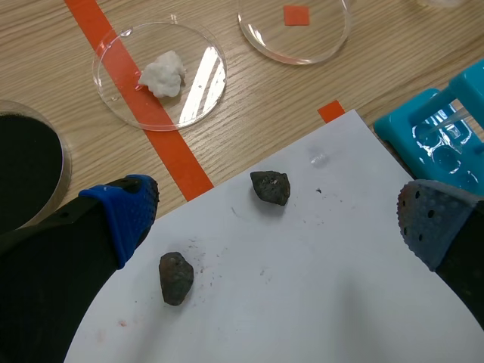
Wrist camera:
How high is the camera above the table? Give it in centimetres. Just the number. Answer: 19.3
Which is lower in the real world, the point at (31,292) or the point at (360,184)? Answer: point at (360,184)
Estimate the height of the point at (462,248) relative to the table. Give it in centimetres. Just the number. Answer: 11.9
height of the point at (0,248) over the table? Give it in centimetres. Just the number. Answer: 13.0
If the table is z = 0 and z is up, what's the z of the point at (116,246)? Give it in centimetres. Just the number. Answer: 9.6
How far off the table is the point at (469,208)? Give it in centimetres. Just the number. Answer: 12.5
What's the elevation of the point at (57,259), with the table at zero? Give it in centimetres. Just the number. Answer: 11.8
